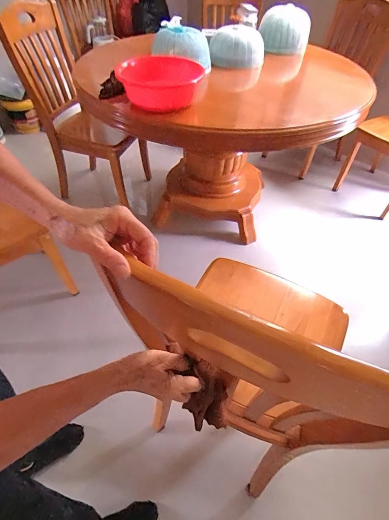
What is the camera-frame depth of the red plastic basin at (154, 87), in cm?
95.3
